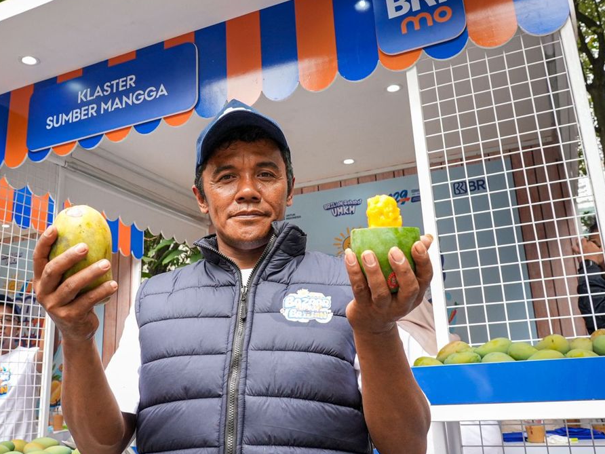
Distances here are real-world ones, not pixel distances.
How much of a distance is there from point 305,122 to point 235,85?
136cm

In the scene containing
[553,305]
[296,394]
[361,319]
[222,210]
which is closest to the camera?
[361,319]

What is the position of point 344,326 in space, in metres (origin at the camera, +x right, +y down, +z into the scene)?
(0.10, 0.25, 1.35)

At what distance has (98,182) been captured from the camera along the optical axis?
17.2 feet

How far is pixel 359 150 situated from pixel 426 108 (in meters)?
1.10

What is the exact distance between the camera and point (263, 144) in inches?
61.1

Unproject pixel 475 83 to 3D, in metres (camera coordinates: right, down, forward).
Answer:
(1.32, -1.10, 4.21)

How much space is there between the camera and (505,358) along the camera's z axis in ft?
7.34

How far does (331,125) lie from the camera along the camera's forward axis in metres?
4.86

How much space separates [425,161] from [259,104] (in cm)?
203

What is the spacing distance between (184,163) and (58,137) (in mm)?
1731

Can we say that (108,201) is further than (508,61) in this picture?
Yes

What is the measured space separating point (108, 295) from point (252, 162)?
621 millimetres

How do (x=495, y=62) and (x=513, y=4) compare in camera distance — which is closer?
(x=513, y=4)

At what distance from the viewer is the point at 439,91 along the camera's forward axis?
4.30 meters

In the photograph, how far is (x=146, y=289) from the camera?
154 cm

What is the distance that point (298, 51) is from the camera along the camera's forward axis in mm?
3315

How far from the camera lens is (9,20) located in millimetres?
3345

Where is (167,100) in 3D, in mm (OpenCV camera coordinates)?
(-910, -847, 3591)

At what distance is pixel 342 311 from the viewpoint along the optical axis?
4.48ft

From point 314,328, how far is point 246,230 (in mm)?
334

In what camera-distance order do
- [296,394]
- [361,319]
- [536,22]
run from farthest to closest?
1. [536,22]
2. [296,394]
3. [361,319]

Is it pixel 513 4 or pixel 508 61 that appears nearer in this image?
pixel 513 4
